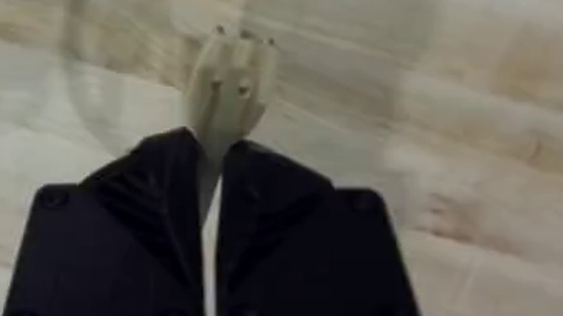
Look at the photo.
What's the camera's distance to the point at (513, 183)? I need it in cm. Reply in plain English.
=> I'd say 38.4 cm.
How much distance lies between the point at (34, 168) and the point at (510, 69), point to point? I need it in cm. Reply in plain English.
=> About 27.6 cm.
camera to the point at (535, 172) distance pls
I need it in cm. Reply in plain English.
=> I'd say 38.4 cm.
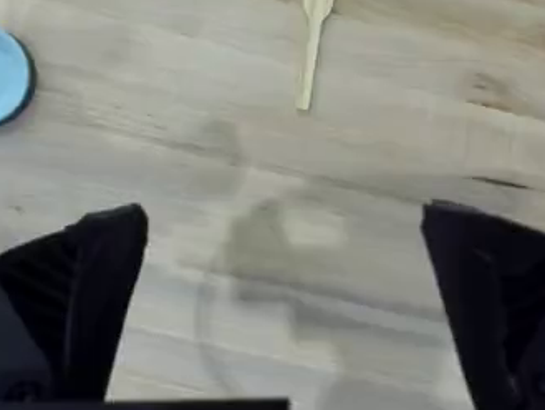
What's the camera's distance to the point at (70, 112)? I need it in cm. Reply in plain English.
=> I'd say 48.3 cm.
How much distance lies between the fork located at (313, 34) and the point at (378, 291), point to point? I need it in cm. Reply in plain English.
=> About 21.4 cm.
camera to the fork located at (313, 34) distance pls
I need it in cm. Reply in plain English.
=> I'd say 48.2 cm.
